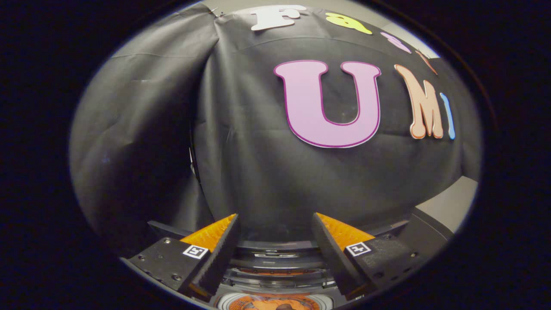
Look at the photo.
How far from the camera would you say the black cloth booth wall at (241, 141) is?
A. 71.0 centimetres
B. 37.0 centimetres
B
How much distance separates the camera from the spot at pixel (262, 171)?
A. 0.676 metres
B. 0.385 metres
B
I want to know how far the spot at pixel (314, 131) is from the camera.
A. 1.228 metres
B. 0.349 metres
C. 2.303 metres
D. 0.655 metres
B
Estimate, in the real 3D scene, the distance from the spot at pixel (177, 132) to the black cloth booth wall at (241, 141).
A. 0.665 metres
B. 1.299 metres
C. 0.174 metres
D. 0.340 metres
C
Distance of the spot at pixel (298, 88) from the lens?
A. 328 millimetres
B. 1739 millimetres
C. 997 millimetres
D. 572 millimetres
A
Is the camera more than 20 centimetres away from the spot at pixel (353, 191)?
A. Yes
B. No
A
